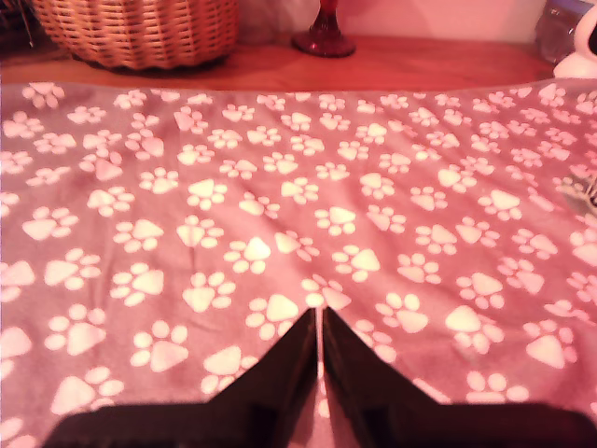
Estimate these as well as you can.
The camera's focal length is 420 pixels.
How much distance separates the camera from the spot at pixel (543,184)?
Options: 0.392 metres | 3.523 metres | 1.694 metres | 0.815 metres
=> 0.392 metres
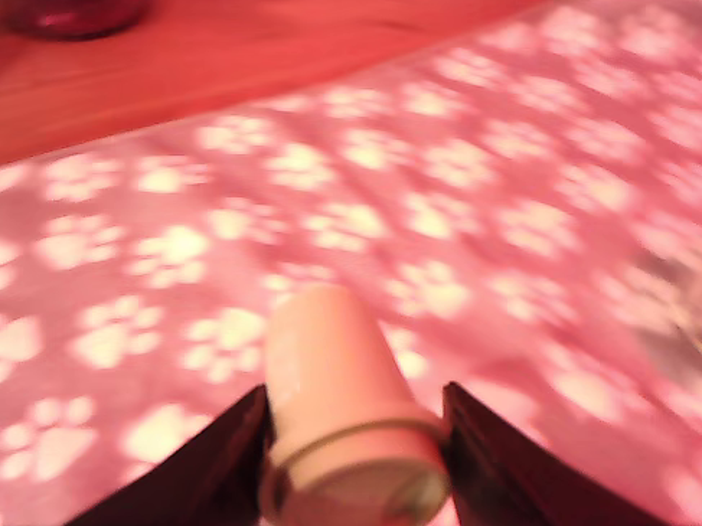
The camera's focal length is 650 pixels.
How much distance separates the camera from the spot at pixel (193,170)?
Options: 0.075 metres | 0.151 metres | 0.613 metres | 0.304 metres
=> 0.304 metres
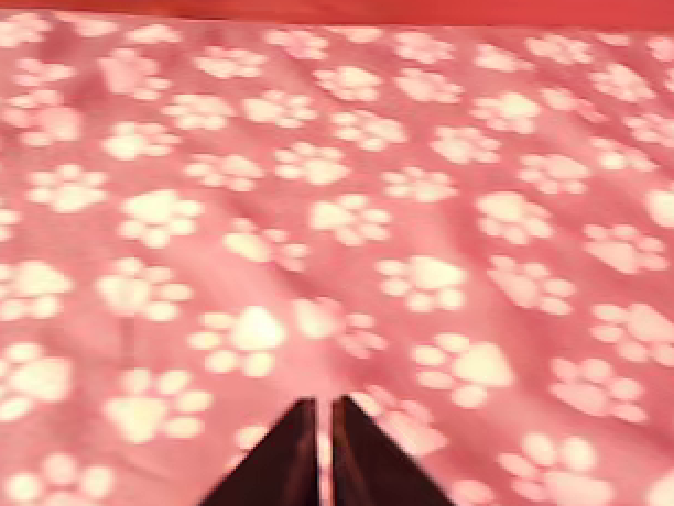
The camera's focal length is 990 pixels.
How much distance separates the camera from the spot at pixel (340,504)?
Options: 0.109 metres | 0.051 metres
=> 0.109 metres
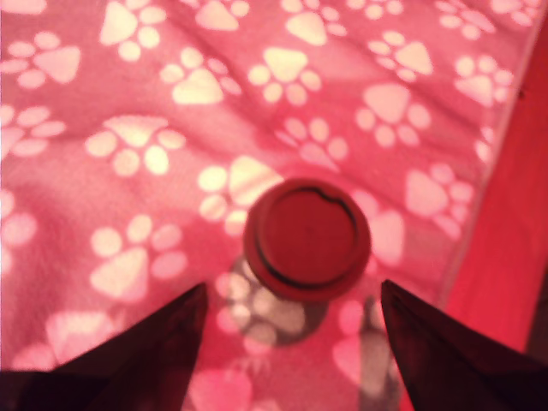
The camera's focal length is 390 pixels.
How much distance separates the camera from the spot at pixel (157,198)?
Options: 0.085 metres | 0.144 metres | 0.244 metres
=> 0.144 metres
